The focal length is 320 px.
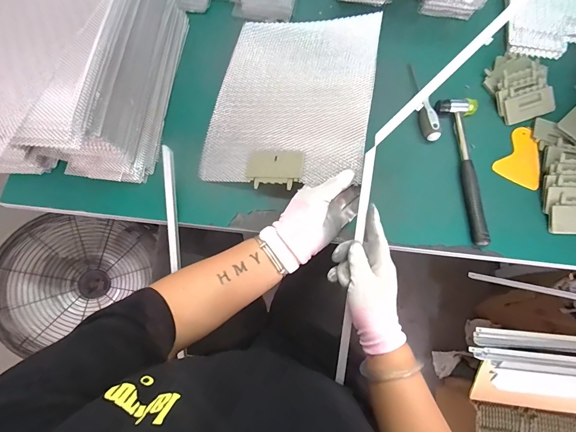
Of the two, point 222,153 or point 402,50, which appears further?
point 402,50

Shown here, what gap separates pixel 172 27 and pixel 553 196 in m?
0.669

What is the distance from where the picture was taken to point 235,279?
0.388 m

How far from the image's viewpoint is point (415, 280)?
1123 millimetres

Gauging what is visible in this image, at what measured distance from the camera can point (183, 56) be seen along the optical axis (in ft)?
1.951

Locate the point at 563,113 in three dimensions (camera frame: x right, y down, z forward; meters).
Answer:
(0.449, -0.167, 0.532)

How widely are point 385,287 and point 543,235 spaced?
27.6cm

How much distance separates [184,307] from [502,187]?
1.642 ft

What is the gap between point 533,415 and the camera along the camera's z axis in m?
0.769

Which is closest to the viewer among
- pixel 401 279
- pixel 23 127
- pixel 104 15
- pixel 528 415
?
pixel 23 127

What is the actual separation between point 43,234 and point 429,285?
1195 millimetres

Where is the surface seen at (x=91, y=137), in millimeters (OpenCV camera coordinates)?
(-236, -94, 382)

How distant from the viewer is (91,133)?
1.244ft

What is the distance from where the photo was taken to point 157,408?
24.8 cm

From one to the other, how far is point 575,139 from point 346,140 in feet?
1.213

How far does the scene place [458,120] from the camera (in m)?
0.527

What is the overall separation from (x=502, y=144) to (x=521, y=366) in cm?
41.4

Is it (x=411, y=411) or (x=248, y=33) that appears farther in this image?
(x=248, y=33)

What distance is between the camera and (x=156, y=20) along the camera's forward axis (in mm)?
506

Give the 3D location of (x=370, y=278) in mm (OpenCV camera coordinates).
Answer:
(104, 78, 399)

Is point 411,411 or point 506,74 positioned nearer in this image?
point 411,411

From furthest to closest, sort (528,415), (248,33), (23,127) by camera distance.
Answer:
(528,415) > (248,33) > (23,127)

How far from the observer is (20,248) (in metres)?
0.808
